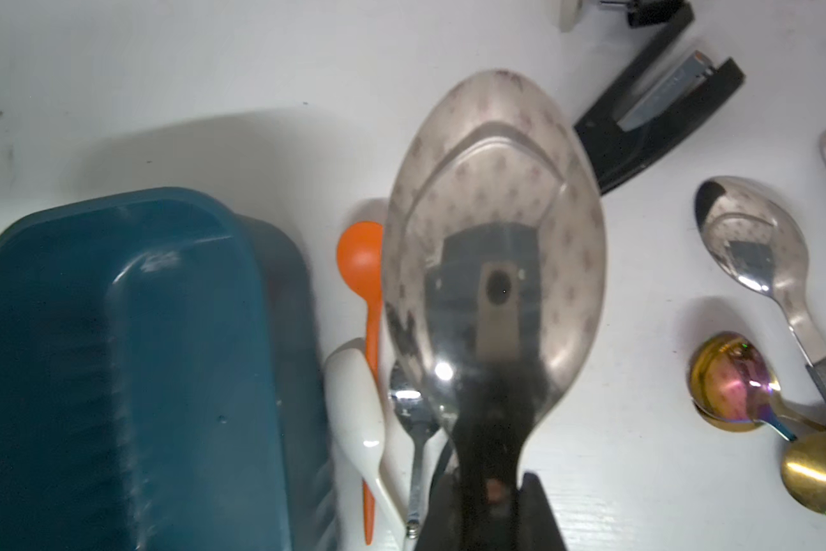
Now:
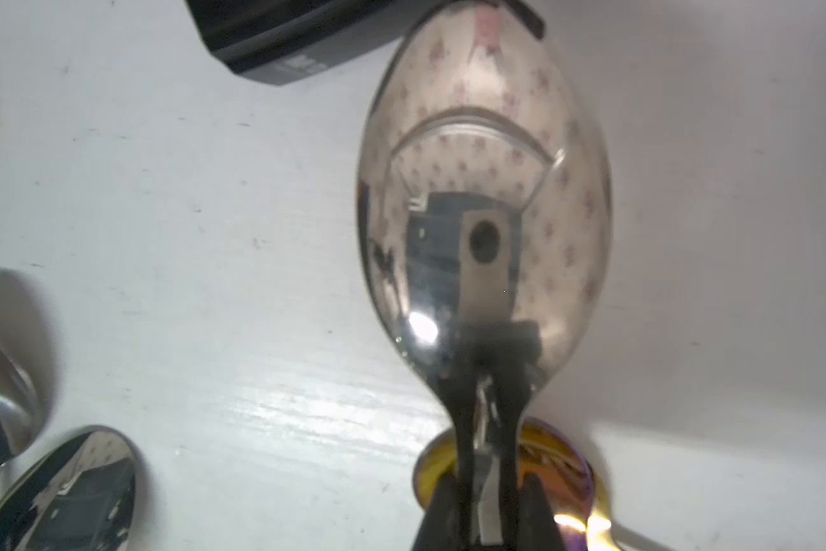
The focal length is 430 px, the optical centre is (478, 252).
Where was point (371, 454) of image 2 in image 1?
[630, 387]
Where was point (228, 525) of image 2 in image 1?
[552, 452]
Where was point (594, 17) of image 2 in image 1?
[703, 153]
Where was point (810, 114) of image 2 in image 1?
[810, 174]
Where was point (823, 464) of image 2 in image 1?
out of view
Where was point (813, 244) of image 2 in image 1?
out of view
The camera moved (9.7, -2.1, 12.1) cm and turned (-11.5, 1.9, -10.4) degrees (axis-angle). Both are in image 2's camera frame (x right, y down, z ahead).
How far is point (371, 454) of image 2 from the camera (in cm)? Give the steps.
Same point in image 1: (630, 387)
Lens distortion: small, but non-square pixels can throw off triangulation
Depth ≈ 12.5 cm
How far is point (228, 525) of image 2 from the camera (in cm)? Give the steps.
Same point in image 1: (552, 452)
Lens distortion: small, but non-square pixels can throw off triangulation
Depth ≈ 13.5 cm
